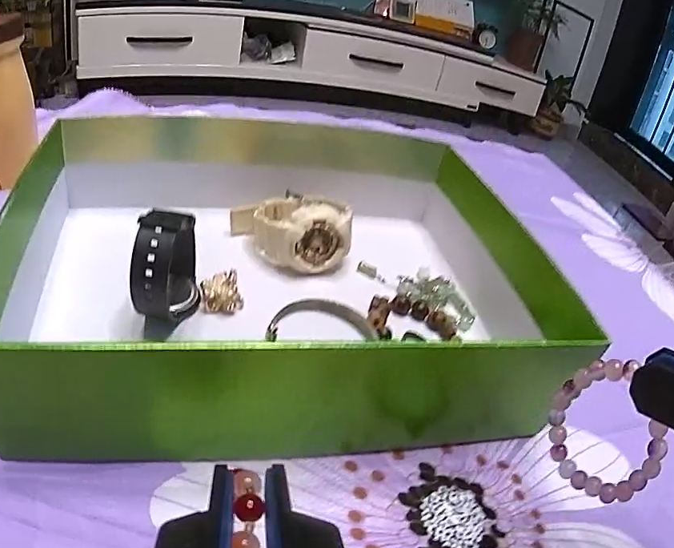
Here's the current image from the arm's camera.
Euclidean the point at <526, 356>–the point at <385, 282> (m): 0.14
depth of the point at <94, 60> (m): 1.53
the point at <526, 356> distance to camera (m): 0.19
